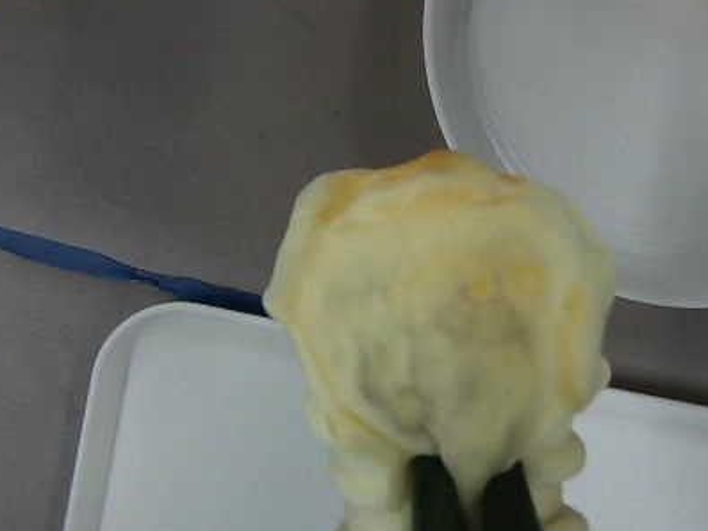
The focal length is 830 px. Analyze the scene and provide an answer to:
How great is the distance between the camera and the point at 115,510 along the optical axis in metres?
0.345

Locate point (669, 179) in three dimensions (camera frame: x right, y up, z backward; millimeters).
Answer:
(122, 33, -314)

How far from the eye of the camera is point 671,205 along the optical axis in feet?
1.031

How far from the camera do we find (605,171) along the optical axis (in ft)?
1.035

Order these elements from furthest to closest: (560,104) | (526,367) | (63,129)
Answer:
1. (63,129)
2. (560,104)
3. (526,367)

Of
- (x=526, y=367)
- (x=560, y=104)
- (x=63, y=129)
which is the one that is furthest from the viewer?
(x=63, y=129)

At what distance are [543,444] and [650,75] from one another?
0.701 ft

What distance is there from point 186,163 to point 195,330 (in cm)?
6.6

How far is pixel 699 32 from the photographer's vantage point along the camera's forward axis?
30.7cm

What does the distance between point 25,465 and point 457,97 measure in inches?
8.92

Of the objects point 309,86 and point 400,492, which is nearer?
point 400,492

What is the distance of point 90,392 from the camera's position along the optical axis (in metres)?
0.332

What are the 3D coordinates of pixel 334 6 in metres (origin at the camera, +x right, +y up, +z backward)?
(-0.008, 0.102, -0.321)

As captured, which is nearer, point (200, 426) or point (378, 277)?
point (378, 277)

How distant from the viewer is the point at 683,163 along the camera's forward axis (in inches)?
12.31

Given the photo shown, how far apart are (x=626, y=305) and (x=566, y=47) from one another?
4.09 inches

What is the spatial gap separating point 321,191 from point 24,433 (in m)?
0.240

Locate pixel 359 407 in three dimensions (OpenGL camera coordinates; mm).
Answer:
(1, -24, -145)

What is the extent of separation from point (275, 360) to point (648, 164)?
0.165 metres

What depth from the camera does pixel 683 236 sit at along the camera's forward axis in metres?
0.314

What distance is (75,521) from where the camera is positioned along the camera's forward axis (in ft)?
1.120

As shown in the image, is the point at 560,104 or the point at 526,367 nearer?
the point at 526,367

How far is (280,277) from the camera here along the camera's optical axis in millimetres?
159
